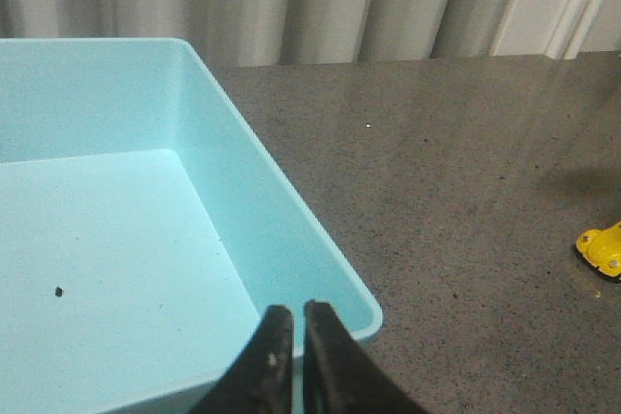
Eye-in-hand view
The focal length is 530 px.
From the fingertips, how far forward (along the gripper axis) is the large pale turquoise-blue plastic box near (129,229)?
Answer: Roughly 26 centimetres.
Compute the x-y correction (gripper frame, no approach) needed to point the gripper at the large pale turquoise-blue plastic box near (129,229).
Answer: 12 centimetres to the left, then 7 centimetres down.
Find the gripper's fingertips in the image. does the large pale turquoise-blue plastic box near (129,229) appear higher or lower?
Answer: Higher.
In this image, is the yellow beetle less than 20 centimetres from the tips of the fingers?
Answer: Nope.
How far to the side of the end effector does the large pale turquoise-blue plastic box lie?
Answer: 12 centimetres to the left.
